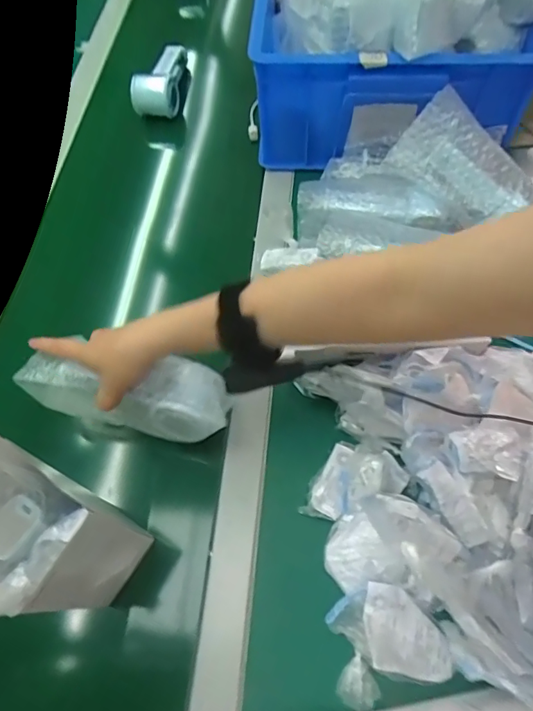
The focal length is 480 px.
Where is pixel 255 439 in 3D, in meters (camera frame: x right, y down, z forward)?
(-0.012, 0.089, 0.509)

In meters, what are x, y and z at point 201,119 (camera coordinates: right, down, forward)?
(-0.201, -0.732, 1.485)

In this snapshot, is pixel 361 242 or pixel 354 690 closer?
pixel 354 690

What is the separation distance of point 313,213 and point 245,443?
294 mm

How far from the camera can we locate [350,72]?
532 mm

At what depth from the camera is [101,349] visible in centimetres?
42.6

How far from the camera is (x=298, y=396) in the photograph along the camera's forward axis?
51.4cm

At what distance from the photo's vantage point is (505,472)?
1.305 feet

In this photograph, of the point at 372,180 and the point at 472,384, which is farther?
the point at 372,180

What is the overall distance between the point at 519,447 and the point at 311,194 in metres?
0.363

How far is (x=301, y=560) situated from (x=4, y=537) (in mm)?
296

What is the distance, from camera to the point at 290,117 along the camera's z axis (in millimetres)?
597

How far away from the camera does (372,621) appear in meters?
0.406

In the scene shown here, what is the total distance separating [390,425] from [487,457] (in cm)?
9.0

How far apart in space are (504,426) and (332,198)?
1.069 feet

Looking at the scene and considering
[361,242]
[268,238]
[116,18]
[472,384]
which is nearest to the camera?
[472,384]

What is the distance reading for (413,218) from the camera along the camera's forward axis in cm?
56.7

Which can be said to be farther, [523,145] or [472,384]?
[523,145]

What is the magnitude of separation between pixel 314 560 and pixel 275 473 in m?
0.099

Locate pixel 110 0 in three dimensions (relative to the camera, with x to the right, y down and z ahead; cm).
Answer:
(-29.0, -66.1, 89.0)

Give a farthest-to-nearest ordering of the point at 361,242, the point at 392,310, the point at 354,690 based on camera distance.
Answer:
the point at 361,242
the point at 354,690
the point at 392,310

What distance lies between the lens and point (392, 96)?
56.2 centimetres

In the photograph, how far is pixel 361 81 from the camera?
54.0cm
